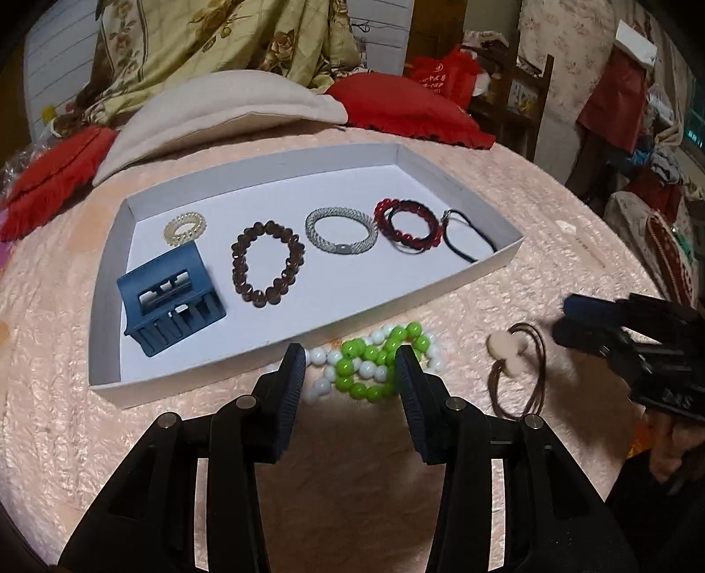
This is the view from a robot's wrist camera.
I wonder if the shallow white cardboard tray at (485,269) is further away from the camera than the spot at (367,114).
no

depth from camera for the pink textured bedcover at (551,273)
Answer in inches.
around 8.8 in

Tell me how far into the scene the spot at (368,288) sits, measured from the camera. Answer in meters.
around 0.187 m

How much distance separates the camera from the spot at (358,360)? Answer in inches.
around 5.6 in

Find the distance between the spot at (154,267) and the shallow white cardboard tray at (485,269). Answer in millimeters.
around 237 mm

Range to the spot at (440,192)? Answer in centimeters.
around 28.3 cm

